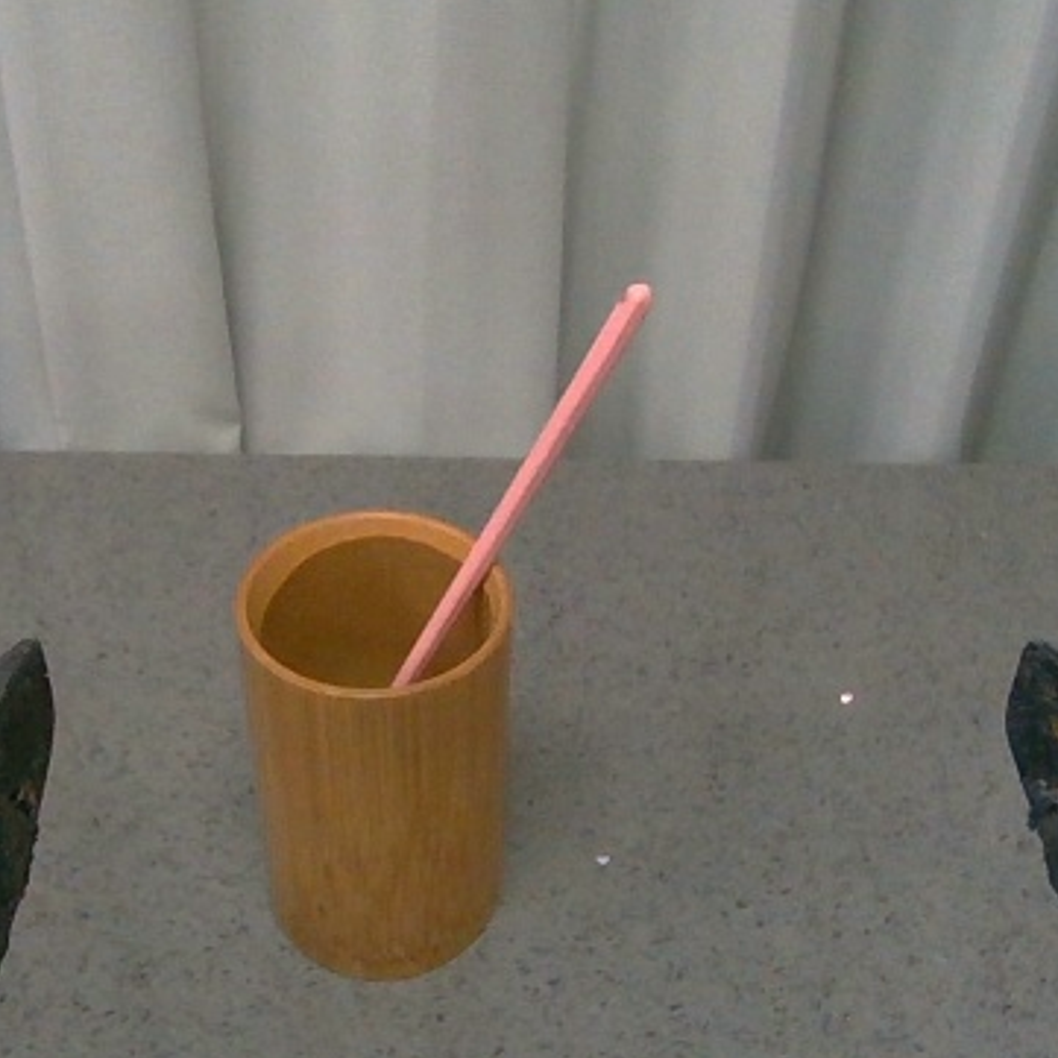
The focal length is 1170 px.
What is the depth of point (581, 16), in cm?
56.6
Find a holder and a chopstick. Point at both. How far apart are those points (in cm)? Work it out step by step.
Holder: at (376, 763), depth ≈ 32.6 cm
Chopstick: at (529, 479), depth ≈ 34.0 cm
Gap in the image plane ≈ 9.0 cm
Depth gap = 34.0 − 32.6 = 1.4 cm
Distance = √(gap in the image plane² + depth gap²) = √(9.0² + 1.4²) = 9.1 cm
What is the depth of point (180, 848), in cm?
41.9
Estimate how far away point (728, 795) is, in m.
0.439
